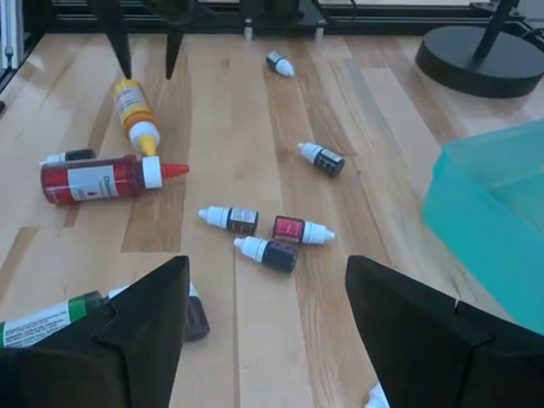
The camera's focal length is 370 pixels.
Query: Suppose the green-labelled bottle at column 22, row 332 and the dark food coloring bottle at column 326, row 160 swapped spots. In the image, which side of the green-labelled bottle at column 22, row 332 would the dark food coloring bottle at column 326, row 160 then be on: right or left?
Result: left
Query: Which of the green-labelled bottle at column 22, row 332 or the dark food coloring bottle at column 326, row 160 could be slid right, as the camera sees it, without getting any closer to the other?
Result: the dark food coloring bottle
